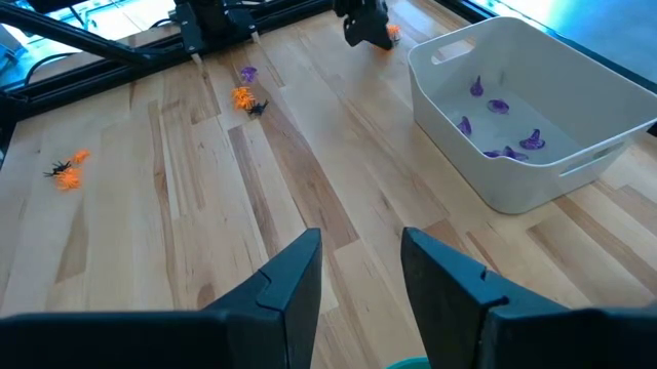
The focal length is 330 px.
Query: Lining up with the white bin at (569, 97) — what's the left/right and up/down move for the gripper? A rough figure will do. Say it as you would aloud.
Result: Right: two hundred twenty-eight millimetres; up: twenty millimetres.
Query: Along the direction of approach, how far does the white bin lie ahead of the tips? A rough figure will do. Say it as you would aloud.
Result: Two hundred fifty-one millimetres.
